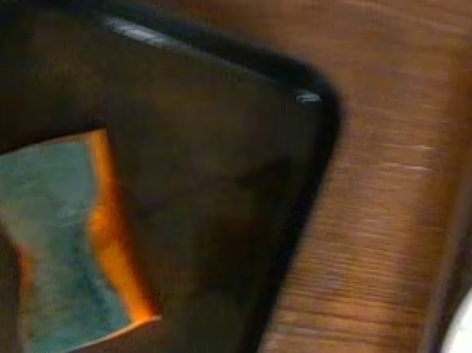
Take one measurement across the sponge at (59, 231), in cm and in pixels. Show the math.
Real span ≈ 9.2 cm
Opposite edges: (34, 144), (93, 343)
Span in pixels = √((93 − 34)² + (343 − 144)²) = 208 px
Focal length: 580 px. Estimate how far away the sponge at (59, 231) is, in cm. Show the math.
Distance = focal length × real span ÷ span in pixels = 580 × 9.2 ÷ 208 = 25.7 cm
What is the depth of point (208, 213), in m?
0.284
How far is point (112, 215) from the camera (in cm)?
26.3
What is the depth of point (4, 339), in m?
0.284
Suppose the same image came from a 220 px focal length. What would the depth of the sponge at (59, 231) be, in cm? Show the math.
Distance = focal length × real span ÷ span in pixels = 220 × 9.2 ÷ 208 = 9.7 cm
